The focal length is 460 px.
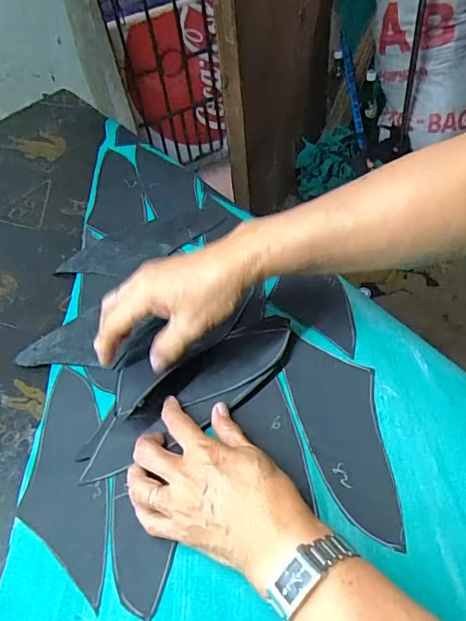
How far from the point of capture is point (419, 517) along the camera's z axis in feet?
1.121

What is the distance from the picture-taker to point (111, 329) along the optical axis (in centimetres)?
36.5

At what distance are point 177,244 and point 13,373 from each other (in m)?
0.217

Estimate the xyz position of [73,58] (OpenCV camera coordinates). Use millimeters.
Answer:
(-423, -666, 1229)

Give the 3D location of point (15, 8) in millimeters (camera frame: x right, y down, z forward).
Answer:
(-505, -699, 1077)

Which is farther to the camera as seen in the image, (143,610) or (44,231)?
(44,231)

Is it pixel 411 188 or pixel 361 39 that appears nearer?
pixel 411 188

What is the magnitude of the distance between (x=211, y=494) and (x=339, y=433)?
0.412 ft

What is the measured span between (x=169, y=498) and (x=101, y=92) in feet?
4.254

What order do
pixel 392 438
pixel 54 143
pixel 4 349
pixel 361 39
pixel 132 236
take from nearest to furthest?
pixel 392 438
pixel 4 349
pixel 132 236
pixel 54 143
pixel 361 39

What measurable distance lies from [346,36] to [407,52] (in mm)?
259

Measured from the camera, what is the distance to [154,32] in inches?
60.76

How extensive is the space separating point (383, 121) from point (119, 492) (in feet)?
5.111

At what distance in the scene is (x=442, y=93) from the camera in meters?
1.441

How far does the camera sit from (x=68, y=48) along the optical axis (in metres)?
1.210

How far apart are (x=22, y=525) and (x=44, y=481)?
0.036m

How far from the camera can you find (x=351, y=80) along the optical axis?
1607 mm

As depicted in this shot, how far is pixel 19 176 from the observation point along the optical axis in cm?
65.2

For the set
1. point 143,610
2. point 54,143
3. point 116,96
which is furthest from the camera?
point 116,96

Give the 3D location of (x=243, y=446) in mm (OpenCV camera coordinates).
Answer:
(8, 102, 347)

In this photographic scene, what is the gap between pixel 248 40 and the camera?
63.79 inches

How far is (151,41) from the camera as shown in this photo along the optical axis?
1558 mm

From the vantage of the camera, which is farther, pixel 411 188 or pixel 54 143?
pixel 54 143
